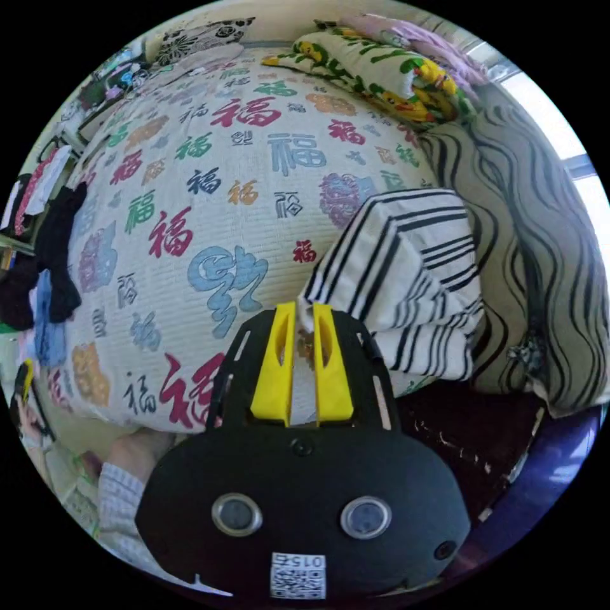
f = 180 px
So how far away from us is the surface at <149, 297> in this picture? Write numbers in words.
Twenty-eight centimetres.
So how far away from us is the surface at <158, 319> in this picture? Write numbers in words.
Twenty-eight centimetres.
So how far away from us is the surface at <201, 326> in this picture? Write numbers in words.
Thirty centimetres.
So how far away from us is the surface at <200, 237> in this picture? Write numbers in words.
Thirty centimetres.
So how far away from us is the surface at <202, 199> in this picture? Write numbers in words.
Thirty centimetres.
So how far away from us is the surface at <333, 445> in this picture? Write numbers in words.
Five centimetres.
